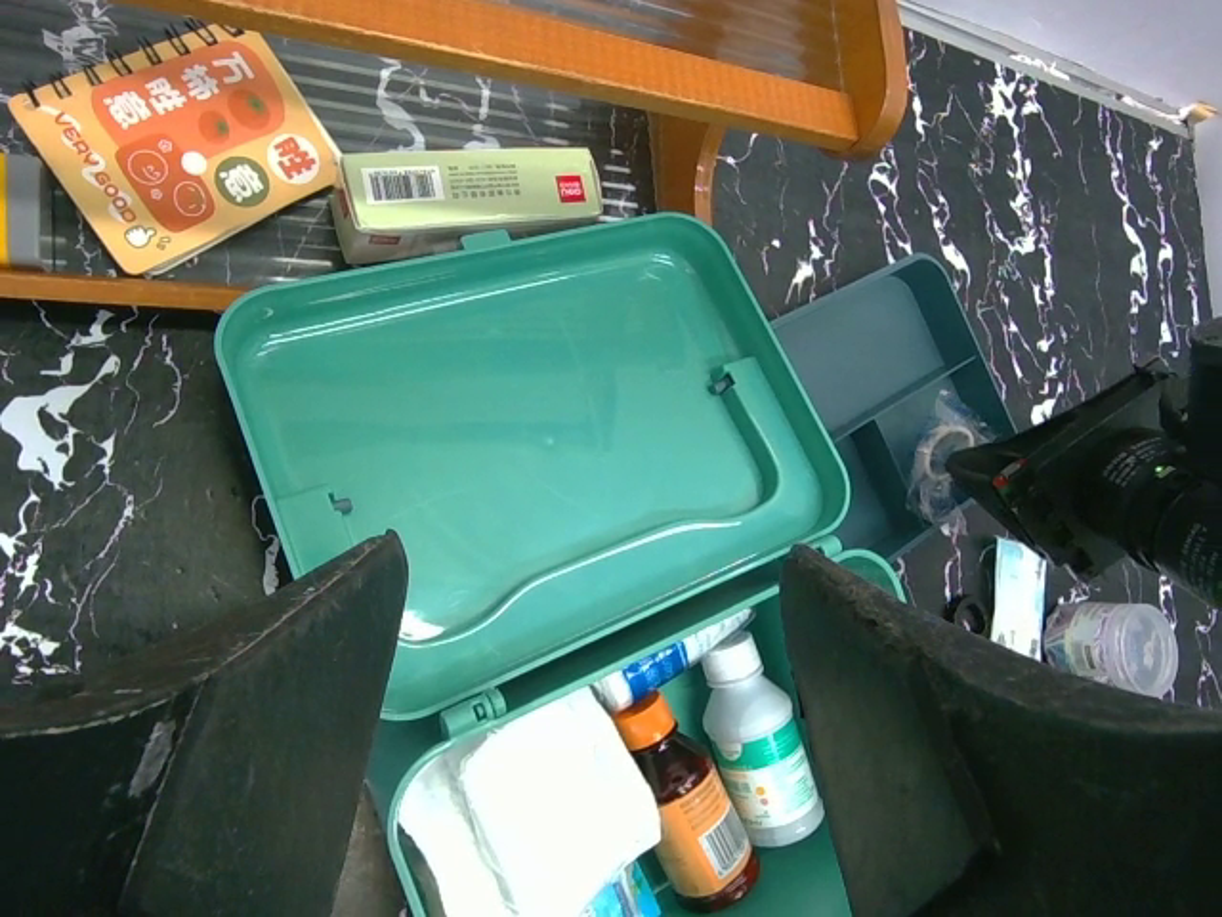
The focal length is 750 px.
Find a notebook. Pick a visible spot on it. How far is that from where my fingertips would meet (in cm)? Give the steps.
Where the fingertips would meet: at (588, 558), depth ≈ 14.9 cm
Notebook: at (168, 130), depth ≈ 31.4 cm
Forward = object depth − fingertip depth = 31.4 − 14.9 = 16.5 cm
Right of the fingertips ≈ -18.0 cm
Down from the fingertips ≈ -16.0 cm
Straight-line distance = √(forward² + right² + down²) = √(16.5² + (-18.0)² + (-16.0)²) = 29.2 cm
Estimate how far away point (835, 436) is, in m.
0.448
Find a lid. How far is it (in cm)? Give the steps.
Pixel: (506, 413)
Opposite edges: (451, 257), (617, 629)
Apparent size = √((617 − 451)² + (629 − 257)²) = 407 px
True size ≈ 15.6 cm
Distance = focal length × true size / apparent size = 750 × 15.6 / 407 = 28.7 cm
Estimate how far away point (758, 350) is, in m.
0.332
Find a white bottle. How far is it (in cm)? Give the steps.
Pixel: (760, 749)
Opposite edges: (719, 644), (797, 841)
Apparent size = √((797 − 719)² + (841 − 644)²) = 212 px
True size ≈ 10.1 cm
Distance = focal length × true size / apparent size = 750 × 10.1 / 212 = 35.7 cm
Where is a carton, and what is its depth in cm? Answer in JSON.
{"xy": [468, 188], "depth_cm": 32.1}
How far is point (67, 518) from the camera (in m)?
0.297
